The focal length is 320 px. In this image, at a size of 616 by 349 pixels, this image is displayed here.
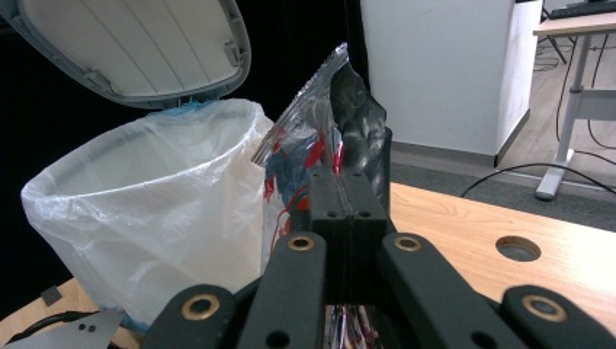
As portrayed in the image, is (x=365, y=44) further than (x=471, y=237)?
Yes

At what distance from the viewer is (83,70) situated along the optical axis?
1.069ft

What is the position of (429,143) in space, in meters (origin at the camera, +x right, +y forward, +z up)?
(0.724, 1.876, 0.183)

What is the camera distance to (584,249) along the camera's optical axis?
15.32 inches

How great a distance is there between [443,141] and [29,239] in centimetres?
193.9

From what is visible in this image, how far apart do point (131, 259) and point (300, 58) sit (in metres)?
1.46

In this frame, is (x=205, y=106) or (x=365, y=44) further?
(x=365, y=44)

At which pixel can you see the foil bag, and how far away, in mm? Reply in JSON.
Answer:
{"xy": [327, 137], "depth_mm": 142}

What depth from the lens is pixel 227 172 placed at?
0.747 ft

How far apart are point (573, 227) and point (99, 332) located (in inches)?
21.84

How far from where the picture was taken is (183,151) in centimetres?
38.6

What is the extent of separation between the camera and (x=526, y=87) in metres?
1.88

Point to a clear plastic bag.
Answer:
(138, 218)

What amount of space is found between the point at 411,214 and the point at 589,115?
4.813ft

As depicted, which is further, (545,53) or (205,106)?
(545,53)

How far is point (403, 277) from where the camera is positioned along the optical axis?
0.200 feet

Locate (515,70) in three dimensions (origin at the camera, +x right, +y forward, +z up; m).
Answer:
(1.067, 1.611, 0.532)

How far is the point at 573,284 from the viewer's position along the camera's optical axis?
0.35 metres

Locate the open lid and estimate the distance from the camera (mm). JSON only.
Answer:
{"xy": [138, 44], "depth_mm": 312}

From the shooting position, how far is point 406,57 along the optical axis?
1.72 m
